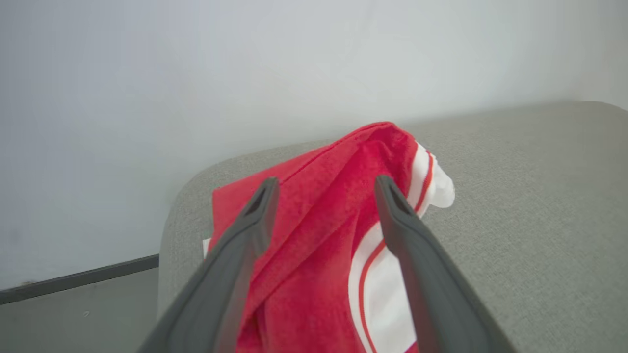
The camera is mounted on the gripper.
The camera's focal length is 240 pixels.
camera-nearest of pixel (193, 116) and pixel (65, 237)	pixel (193, 116)
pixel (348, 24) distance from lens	27.1 cm
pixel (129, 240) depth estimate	50.8 cm
